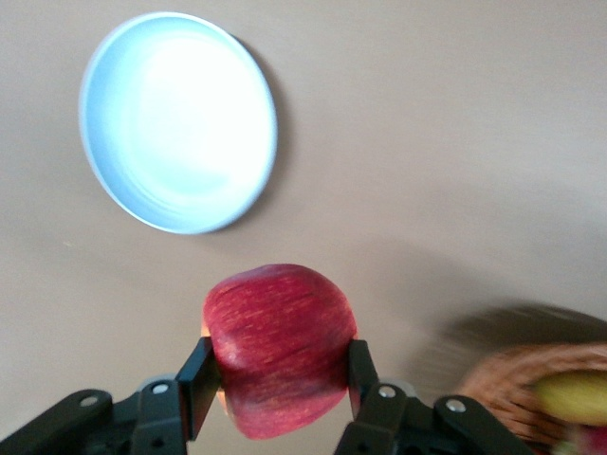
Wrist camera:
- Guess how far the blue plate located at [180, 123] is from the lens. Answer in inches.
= 14.1
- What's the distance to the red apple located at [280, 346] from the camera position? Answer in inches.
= 5.1
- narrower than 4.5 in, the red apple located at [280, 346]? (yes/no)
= yes
